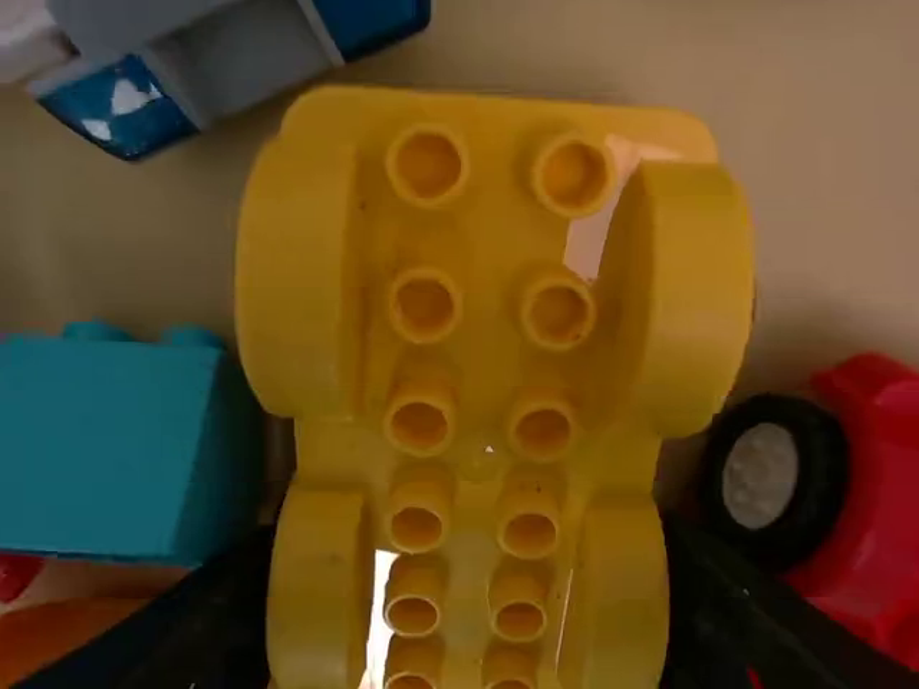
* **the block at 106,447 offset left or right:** 2 inches left
